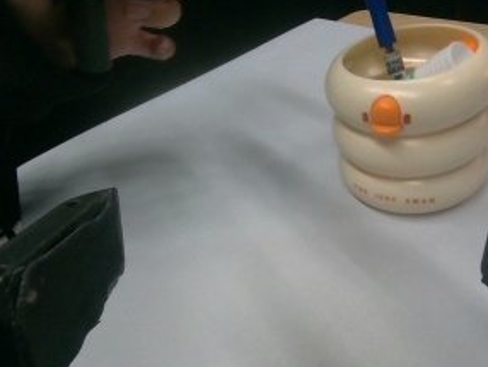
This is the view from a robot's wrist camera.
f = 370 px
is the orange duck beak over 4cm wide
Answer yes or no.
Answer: No.
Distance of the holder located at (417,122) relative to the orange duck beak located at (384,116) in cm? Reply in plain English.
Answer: My estimate is 1.7cm.
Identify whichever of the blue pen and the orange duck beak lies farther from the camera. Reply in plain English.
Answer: It's the blue pen.
